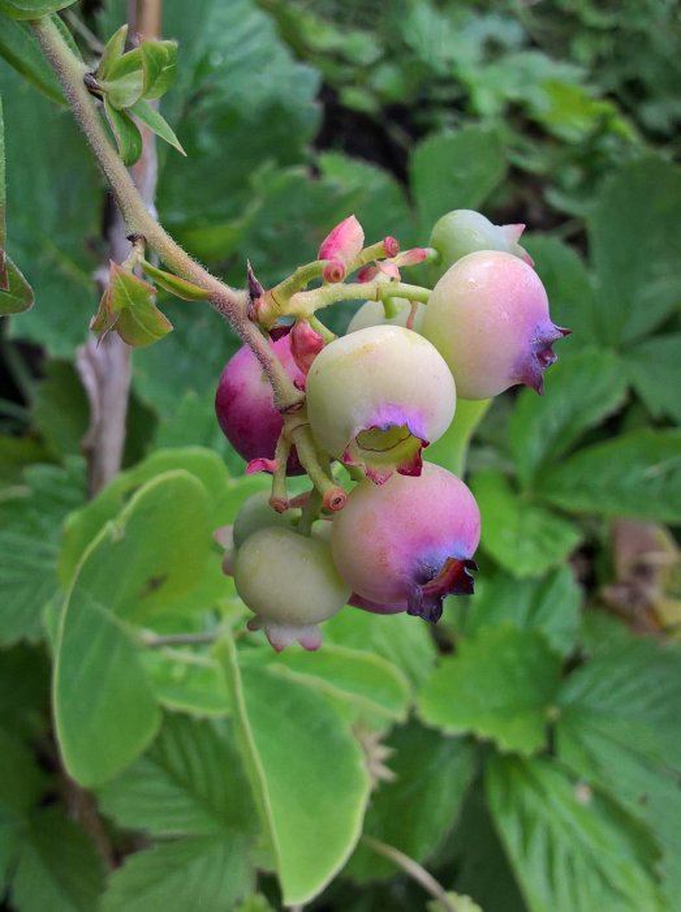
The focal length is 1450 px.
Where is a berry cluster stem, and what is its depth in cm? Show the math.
Location: (145, 220)
Endpoints: (31, 25), (293, 408)
Apparent span = √((293 - 31)² + (408 - 25)²) = 464 px
Real span ≈ 4.0 cm
Distance from the camera = focal length × real span / apparent span = 1450 × 4.0 / 464 = 12.5 cm
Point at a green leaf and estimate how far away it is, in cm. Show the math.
Location: (104, 636)
Endpoints: (76, 777), (172, 472)
Apparent span = √((172 - 76)² + (777 - 472)²) = 320 px
Real span ≈ 3.9 cm
Distance from the camera = focal length × real span / apparent span = 1450 × 3.9 / 320 = 17.7 cm
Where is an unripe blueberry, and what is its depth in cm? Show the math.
Location: (379, 399)
Endpoints: (354, 464), (406, 330)
Apparent span = √((406 - 354)² + (464 - 330)²) = 144 px
Real span ≈ 1.2 cm
Distance from the camera = focal length × real span / apparent span = 1450 × 1.2 / 144 = 12.1 cm
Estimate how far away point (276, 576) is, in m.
0.13
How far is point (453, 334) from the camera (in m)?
0.12
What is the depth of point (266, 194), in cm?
24.3
